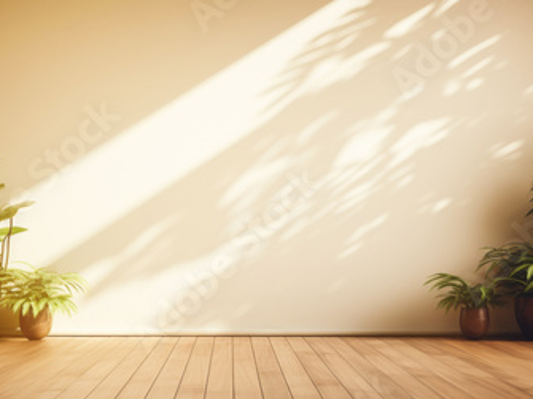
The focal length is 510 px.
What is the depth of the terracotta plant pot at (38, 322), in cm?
337.5
